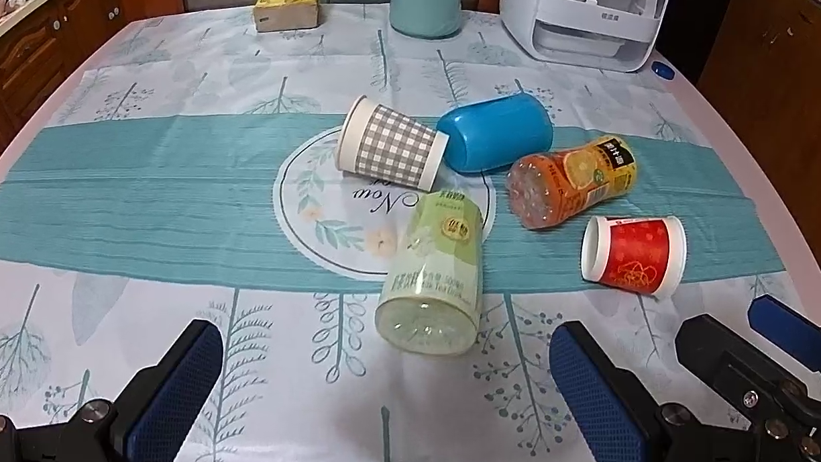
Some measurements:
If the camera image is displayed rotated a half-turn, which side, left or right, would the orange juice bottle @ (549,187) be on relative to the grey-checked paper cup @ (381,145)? left
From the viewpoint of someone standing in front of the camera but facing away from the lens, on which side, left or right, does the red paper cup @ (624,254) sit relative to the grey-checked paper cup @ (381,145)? right
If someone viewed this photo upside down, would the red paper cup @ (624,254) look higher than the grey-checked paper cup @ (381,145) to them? yes
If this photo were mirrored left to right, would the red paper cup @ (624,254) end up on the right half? no
